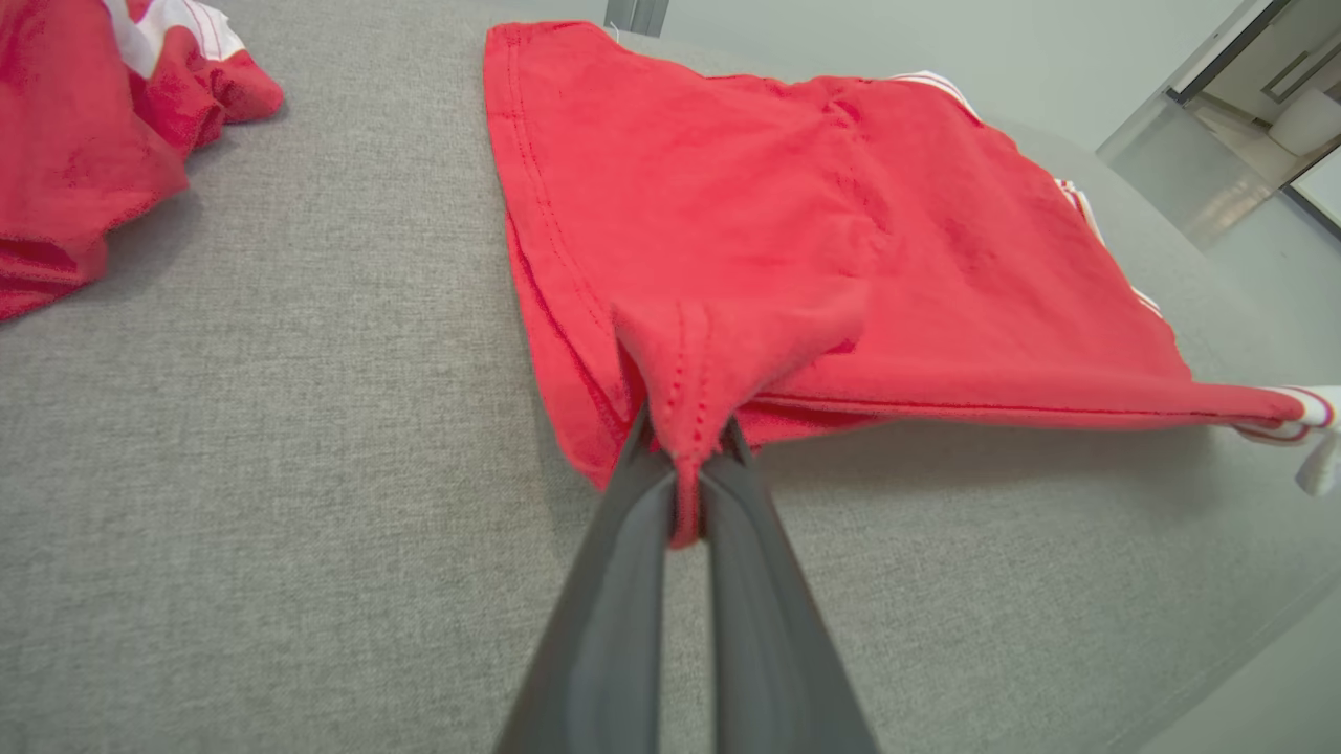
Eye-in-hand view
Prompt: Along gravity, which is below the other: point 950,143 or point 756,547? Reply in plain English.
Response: It's point 950,143.

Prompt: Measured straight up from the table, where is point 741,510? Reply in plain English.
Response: It's 0.096 metres up.

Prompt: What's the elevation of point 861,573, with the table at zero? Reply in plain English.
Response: Its height is 0.000 metres.

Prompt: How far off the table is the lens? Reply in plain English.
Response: It's 0.162 metres up.

